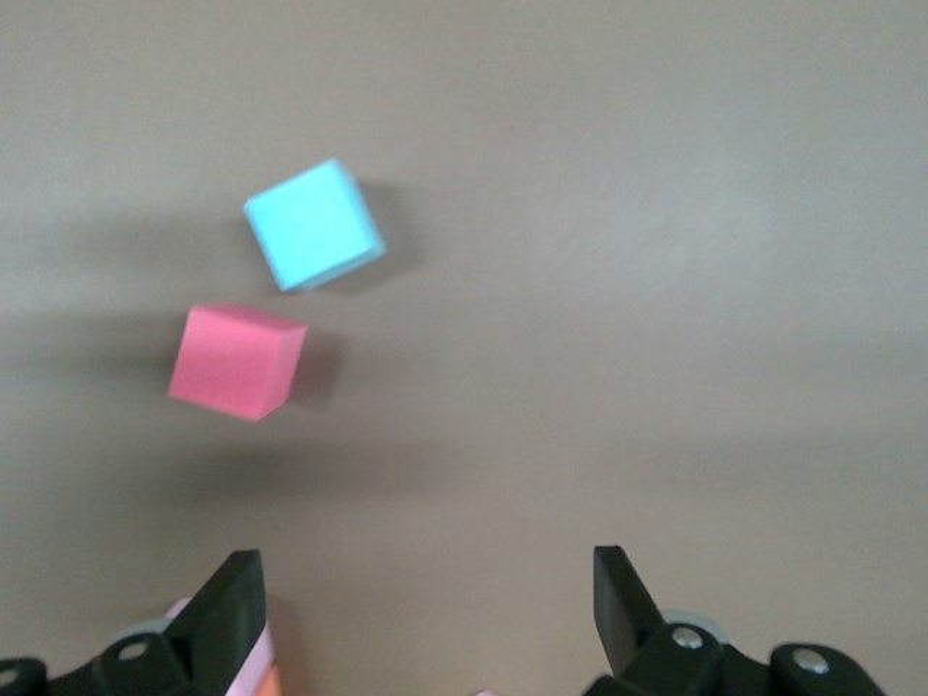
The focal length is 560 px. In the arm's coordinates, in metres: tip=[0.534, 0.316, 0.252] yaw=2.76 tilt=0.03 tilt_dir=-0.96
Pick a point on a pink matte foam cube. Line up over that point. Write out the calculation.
Pink matte foam cube: at (239, 351)
Going straight down, the gripper lands at: (458, 396)
Gap right in the picture ~ -0.134 m
Gap up in the picture ~ 0.042 m
Picture right, in the arm's axes = (cos(yaw), sin(yaw)) = (cos(2.76), sin(2.76)) = (-0.928, 0.372)
Picture up, in the arm's axes = (-sin(yaw), cos(yaw)) = (-0.372, -0.928)
Move = gap right * picture right + gap up * picture up = -0.134 * (-0.928, 0.372) + 0.042 * (-0.372, -0.928) = (0.109, -0.089) m
Goal = tip + move = (0.534, 0.316) + (0.109, -0.089) = (0.643, 0.227) m
Length of the move = sqrt(0.109**2 + (-0.089)**2) = 0.141 m
Lined up already (within 0.02 m)? 0.141 >= 0.02, so no
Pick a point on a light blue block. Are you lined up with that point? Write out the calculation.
Light blue block: at (313, 228)
Going straight down, the gripper lands at: (458, 396)
Gap right in the picture ~ -0.085 m
Gap up in the picture ~ 0.118 m
Picture right, in the arm's axes = (cos(yaw), sin(yaw)) = (cos(2.76), sin(2.76)) = (-0.928, 0.372)
Picture up, in the arm's axes = (-sin(yaw), cos(yaw)) = (-0.372, -0.928)
Move = gap right * picture right + gap up * picture up = -0.085 * (-0.928, 0.372) + 0.118 * (-0.372, -0.928) = (0.035, -0.141) m
Goal = tip + move = (0.534, 0.316) + (0.035, -0.141) = (0.569, 0.175) m
Length of the move = sqrt(0.035**2 + (-0.141)**2) = 0.145 m
Lined up (within 0.02 m)? 0.145 >= 0.02, so no
